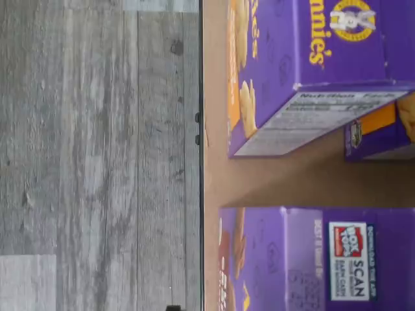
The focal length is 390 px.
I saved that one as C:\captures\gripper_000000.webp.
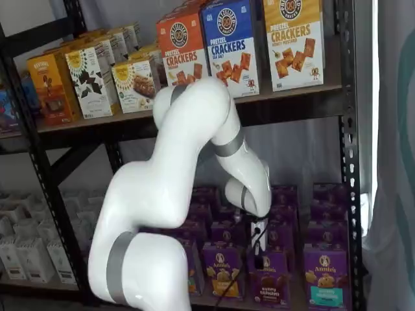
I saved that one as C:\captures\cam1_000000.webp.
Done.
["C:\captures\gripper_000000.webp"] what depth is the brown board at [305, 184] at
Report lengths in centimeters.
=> 33.5 cm
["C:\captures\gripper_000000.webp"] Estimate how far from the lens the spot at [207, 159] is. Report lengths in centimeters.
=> 33.4 cm
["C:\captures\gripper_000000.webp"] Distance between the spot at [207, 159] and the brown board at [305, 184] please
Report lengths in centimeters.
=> 8.7 cm
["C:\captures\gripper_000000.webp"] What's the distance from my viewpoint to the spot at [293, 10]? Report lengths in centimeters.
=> 14.0 cm
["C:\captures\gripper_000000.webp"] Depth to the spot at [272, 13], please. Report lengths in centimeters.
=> 16.5 cm
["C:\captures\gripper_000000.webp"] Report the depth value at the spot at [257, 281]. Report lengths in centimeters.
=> 16.1 cm
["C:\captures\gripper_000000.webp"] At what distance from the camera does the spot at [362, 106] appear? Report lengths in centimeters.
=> 16.3 cm
